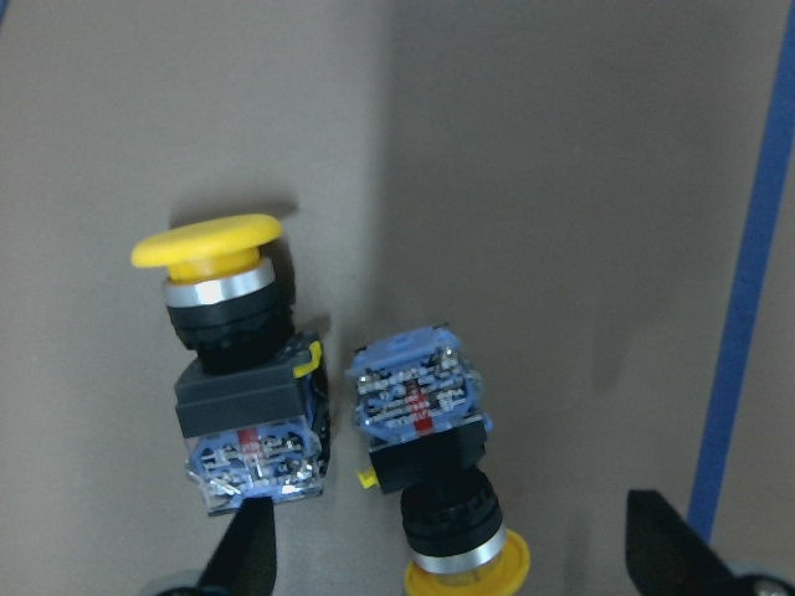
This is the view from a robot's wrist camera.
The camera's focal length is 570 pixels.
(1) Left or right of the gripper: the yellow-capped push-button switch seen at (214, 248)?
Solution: Left, as far as I can tell.
